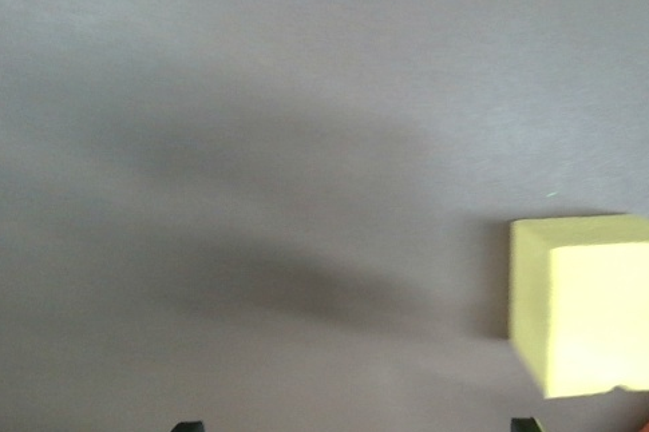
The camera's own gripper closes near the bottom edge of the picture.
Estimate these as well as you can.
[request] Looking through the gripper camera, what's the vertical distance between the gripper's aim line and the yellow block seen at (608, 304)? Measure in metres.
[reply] 0.029 up
